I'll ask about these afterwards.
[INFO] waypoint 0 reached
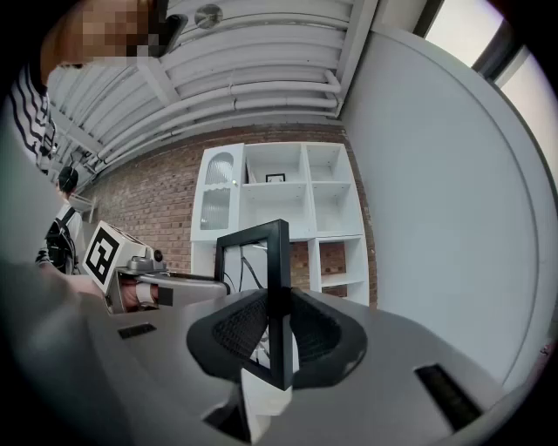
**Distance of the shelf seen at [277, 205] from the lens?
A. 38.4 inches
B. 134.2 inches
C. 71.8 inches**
A.

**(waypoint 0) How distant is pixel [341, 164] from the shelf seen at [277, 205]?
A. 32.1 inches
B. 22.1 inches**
B.

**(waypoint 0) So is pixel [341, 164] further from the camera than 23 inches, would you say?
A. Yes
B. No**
A.

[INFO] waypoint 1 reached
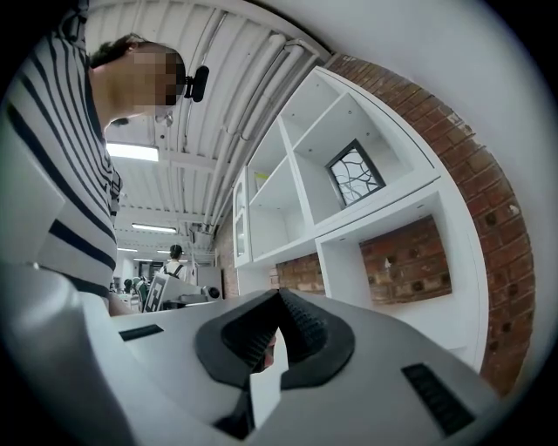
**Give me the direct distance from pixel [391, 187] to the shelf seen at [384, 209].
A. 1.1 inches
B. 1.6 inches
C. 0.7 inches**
B.

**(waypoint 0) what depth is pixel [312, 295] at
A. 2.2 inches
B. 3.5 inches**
B.

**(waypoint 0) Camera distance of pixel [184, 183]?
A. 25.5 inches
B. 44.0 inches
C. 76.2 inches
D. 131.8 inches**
B.

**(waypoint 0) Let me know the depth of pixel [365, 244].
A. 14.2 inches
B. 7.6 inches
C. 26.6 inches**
C.

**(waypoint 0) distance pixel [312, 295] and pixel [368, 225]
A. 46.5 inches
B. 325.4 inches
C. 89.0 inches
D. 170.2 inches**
A.

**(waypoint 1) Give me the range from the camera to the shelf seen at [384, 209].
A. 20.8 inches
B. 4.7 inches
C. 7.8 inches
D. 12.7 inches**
C.

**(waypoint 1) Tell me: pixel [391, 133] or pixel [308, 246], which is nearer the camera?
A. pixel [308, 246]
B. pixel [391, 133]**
B.

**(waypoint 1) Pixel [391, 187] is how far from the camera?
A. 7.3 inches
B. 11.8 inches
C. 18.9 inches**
A.

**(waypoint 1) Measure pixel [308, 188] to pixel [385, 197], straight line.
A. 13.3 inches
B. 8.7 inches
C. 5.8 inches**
B.

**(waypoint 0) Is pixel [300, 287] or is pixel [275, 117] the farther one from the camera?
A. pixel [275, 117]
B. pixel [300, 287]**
A.

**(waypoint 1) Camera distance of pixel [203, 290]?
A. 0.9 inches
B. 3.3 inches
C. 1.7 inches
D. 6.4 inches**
D.

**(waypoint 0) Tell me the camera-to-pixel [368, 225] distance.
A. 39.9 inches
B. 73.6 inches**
A.

